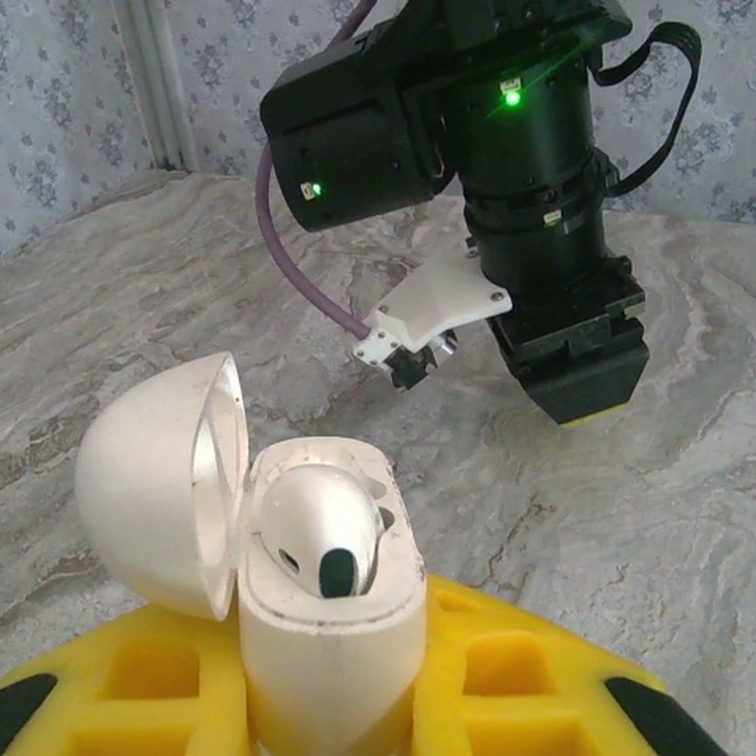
Input: The gripper is over the earbud at x=320, y=529 and must go to the lid. Which way across the image should it move, left or right?
Output: left
Input: Suppose a gust pushed the earbud at x=320, y=529 rightward in the camera's view. Would that bring it nearer to the lid side to side?
Output: no
Input: If the image were flipped top to bottom before planning, on which side, right or left, would the white oval charging case at x=170, y=505 appear?
Output: left
